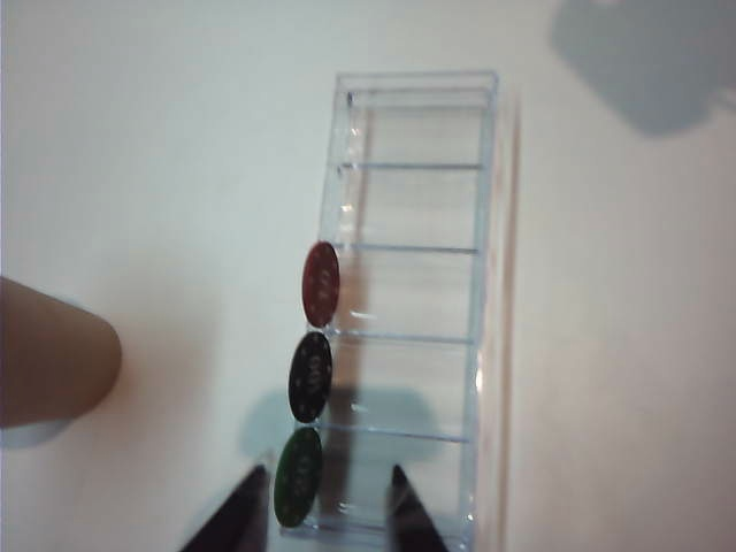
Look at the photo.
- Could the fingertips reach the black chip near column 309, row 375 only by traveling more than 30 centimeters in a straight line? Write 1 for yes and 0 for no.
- 0
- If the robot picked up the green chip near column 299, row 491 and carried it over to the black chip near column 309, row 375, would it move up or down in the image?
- up
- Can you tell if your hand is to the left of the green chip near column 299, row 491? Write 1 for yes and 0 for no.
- 0
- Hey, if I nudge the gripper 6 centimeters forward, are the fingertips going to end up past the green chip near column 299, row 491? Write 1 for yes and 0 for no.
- 0
